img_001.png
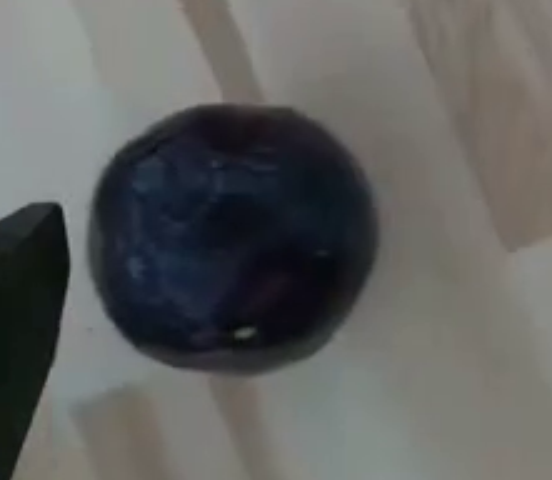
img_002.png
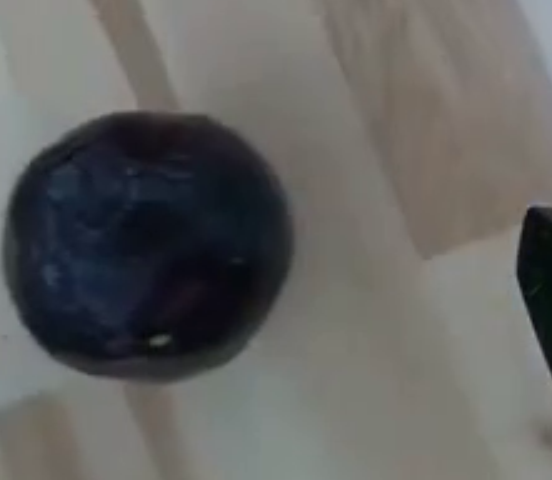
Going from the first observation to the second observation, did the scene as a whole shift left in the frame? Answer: yes
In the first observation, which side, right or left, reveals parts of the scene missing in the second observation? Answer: left
